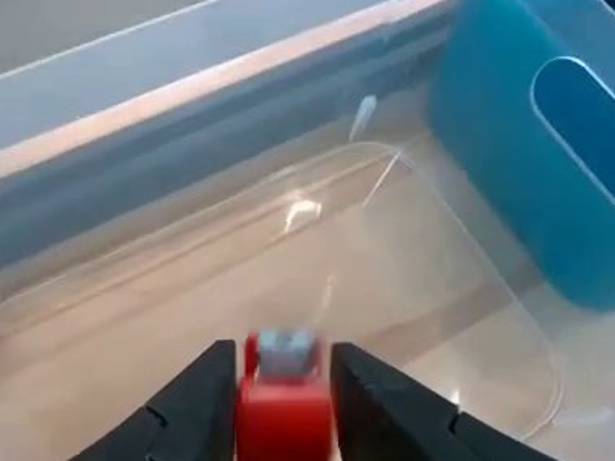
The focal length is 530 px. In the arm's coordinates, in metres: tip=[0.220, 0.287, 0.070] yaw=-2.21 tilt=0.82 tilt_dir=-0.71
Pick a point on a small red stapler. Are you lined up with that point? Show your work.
Small red stapler: at (282, 429)
Where the gripper would land if lowered straight down: (287, 376)
Offset right in the picture: about -0.003 m
Offset up in the picture: about -0.014 m
Picture right, in the arm's axes = (cos(yaw), sin(yaw)) = (cos(-2.21), sin(-2.21)) = (-0.597, -0.803)
Picture up, in the arm's axes = (-sin(yaw), cos(yaw)) = (0.803, -0.597)
Move = offset right * picture right + offset up * picture up = -0.003 * (-0.597, -0.803) + (-0.014) * (0.803, -0.597) = (-0.009, 0.011) m
Target = tip + move = (0.220, 0.287) + (-0.009, 0.011) = (0.211, 0.298) m
Distance to move = sqrt((-0.009)^2 + 0.011^2) = 0.014 m
Lined up (within 0.02 m)? 0.014 < 0.02, so yes
